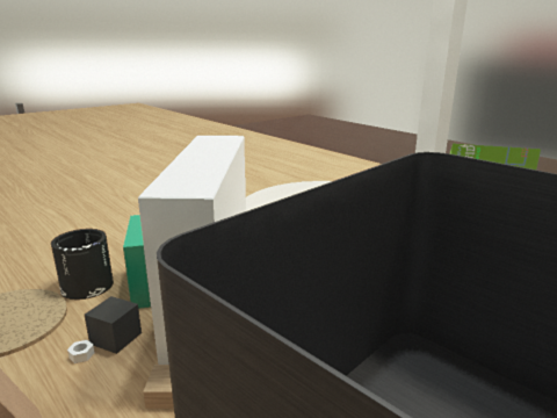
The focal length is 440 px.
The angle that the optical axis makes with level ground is 22 deg.
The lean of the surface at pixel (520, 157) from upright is 0 deg.
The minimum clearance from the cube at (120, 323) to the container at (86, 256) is 6 cm.
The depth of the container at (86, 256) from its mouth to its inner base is 5 cm.
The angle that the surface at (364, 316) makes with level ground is 90 deg.
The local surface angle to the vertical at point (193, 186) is 90 deg.
